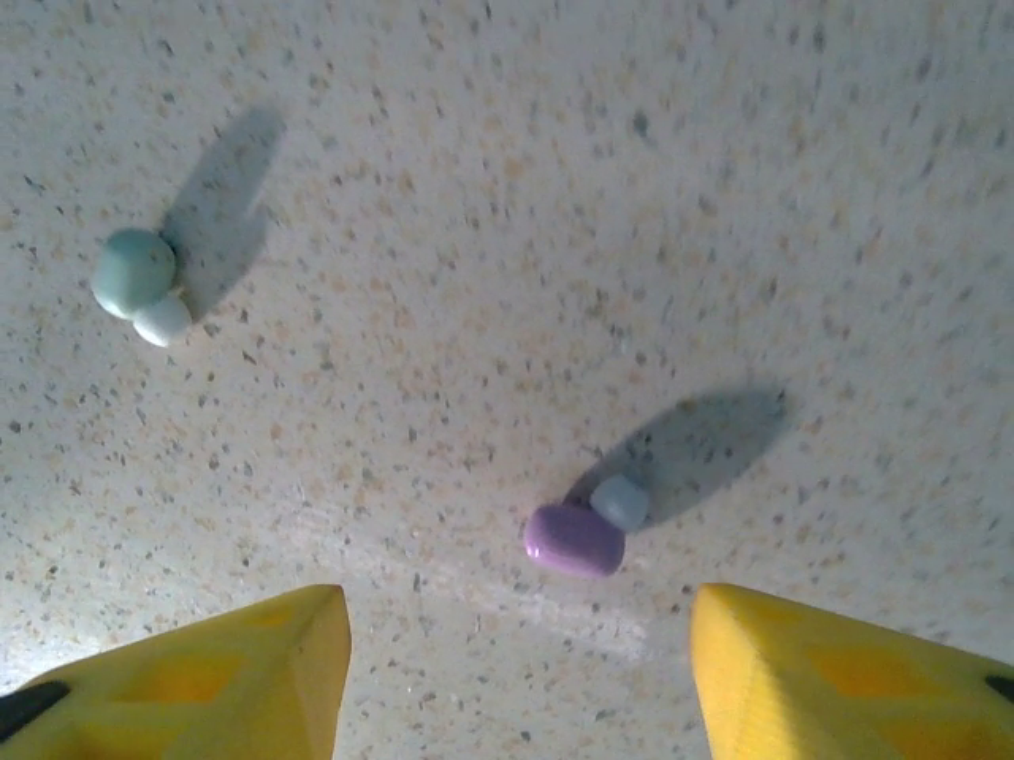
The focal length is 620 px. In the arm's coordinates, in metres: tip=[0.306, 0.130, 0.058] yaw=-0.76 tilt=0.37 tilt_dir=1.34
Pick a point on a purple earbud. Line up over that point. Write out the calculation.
Purple earbud: pixel (574, 539)
Where the gripper would land: (554, 521)
Offset right in the picture ≈ 0.004 m
Offset up in the picture ≈ -0.004 m
Picture right, in the arm's axes = (cos(yaw), sin(yaw)) = (cos(-0.76), sin(-0.76)) = (0.725, -0.689)
Picture up, in the arm's axes = (-sin(yaw), cos(yaw)) = (0.689, 0.725)
Move = offset right · picture right + offset up · picture up = 0.004 · (0.725, -0.689) + (-0.004) · (0.689, 0.725) = (0.000, -0.006) m
Target = tip + move = (0.306, 0.130) + (0.000, -0.006) = (0.306, 0.124) m
Distance to move = √(0.000² + (-0.006)²) = 0.006 m
Lined up before the move (within 0.02 m)? 0.006 < 0.02, so yes
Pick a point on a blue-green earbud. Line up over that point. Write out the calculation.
Blue-green earbud: pixel (135, 277)
Where the gripper would land: (554, 521)
Offset right in the picture ≈ -0.095 m
Offset up in the picture ≈ 0.053 m
Picture right, in the arm's axes = (cos(yaw), sin(yaw)) = (cos(-0.76), sin(-0.76)) = (0.725, -0.689)
Picture up, in the arm's axes = (-sin(yaw), cos(yaw)) = (0.689, 0.725)
Move = offset right · picture right + offset up · picture up = -0.095 · (0.725, -0.689) + 0.053 · (0.689, 0.725) = (-0.032, 0.104) m
Target = tip + move = (0.306, 0.130) + (-0.032, 0.104) = (0.274, 0.234) m
Distance to move = √((-0.032)² + 0.104²) = 0.109 m
Lined up before the move (within 0.02 m)? 0.109 ≥ 0.02, so no
